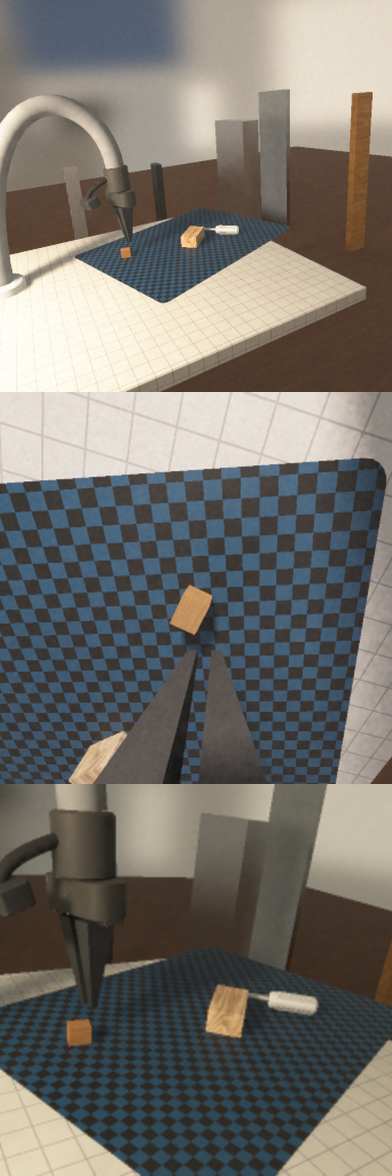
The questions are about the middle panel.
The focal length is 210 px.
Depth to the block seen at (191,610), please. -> About 5 inches.
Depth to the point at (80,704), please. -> About 8 inches.
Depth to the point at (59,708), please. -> About 8 inches.
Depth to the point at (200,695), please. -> About 7 inches.
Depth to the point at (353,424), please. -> About 4 inches.
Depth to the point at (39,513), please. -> About 6 inches.
